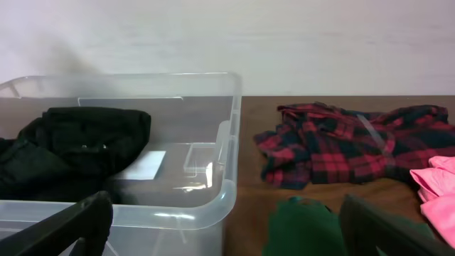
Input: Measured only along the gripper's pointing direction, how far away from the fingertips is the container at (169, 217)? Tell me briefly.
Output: 1 inch.
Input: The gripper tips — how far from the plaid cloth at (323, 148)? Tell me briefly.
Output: The plaid cloth is 11 inches away.
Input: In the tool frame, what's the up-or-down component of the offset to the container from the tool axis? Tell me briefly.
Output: Around 1 inch down, I think.
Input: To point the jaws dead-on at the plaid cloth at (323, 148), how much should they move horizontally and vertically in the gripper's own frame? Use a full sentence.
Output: The gripper should go 6 inches to the right and 4 inches down.
